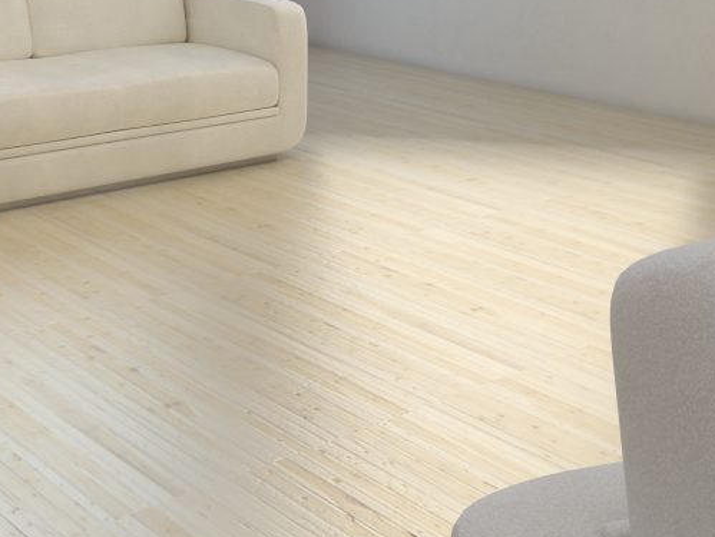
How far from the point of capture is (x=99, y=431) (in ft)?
8.26

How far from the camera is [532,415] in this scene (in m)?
2.62

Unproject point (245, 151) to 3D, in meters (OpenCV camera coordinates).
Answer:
(-0.40, -0.42, 4.48)

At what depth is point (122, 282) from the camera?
3341mm

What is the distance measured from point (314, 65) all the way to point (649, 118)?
1903 millimetres

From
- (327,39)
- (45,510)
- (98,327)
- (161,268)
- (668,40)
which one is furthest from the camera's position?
(327,39)

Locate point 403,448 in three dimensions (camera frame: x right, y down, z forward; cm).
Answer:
(9, 35, 247)

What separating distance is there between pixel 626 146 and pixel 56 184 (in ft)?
7.18

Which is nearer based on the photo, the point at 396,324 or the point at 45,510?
the point at 45,510

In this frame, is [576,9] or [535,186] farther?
[576,9]

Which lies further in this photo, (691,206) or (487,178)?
(487,178)

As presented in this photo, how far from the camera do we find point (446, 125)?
17.1ft

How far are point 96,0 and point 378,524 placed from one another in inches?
115

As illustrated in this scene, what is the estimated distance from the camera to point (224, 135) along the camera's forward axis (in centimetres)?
439

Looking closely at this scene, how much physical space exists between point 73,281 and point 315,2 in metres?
4.08

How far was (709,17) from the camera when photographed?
17.0 ft

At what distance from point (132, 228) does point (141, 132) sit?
1.63 feet

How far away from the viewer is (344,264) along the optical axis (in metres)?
3.51

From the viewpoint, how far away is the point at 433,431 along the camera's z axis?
8.34 ft

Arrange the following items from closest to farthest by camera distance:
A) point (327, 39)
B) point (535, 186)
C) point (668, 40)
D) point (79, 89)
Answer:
1. point (79, 89)
2. point (535, 186)
3. point (668, 40)
4. point (327, 39)

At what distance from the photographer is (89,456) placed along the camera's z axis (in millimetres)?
2420

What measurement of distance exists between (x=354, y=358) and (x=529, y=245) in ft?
3.26

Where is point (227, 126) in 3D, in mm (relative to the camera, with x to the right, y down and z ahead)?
(-454, -494, 4394)
